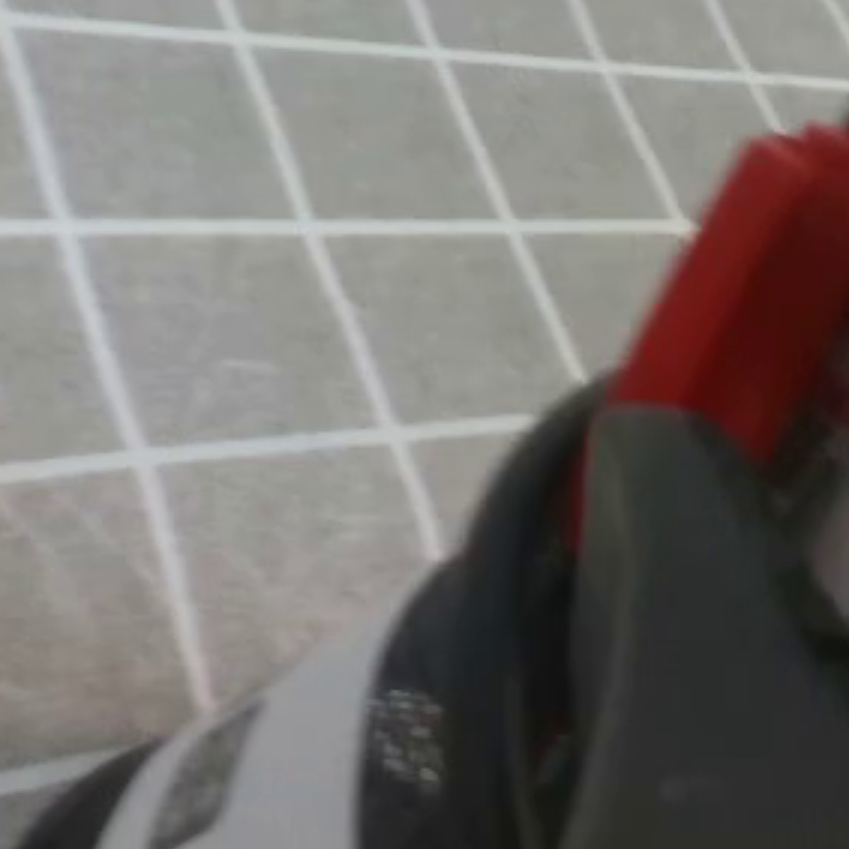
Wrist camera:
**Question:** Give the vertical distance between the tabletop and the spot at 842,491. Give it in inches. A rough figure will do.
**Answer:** 4 inches

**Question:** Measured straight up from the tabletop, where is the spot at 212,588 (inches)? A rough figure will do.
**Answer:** 0 inches

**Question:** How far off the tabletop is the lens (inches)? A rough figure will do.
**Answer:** 8 inches

